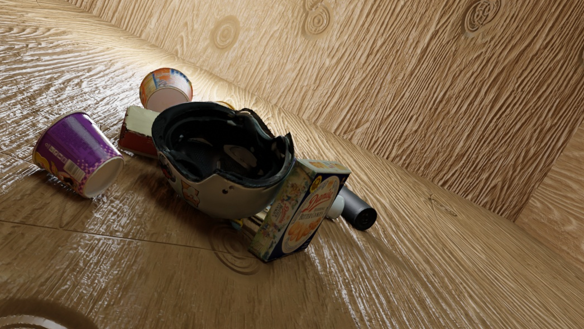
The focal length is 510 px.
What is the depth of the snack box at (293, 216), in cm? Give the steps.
Opposite edges: (326, 160), (268, 261)
True size ~ 20.8 cm
Size in the image = sqrt((326 - 268)**2 + (261 - 160)**2) = 116 px
Distance from the camera = focal length * true size / size in the image = 510 * 20.8 / 116 = 91.4 cm
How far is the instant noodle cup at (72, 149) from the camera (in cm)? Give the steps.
Opposite edges: (47, 128), (114, 181)
True size ~ 13.0 cm
Size in the image = sqrt((114 - 47)**2 + (181 - 128)**2) = 85 px
Distance from the camera = focal length * true size / size in the image = 510 * 13.0 / 85 = 78.0 cm
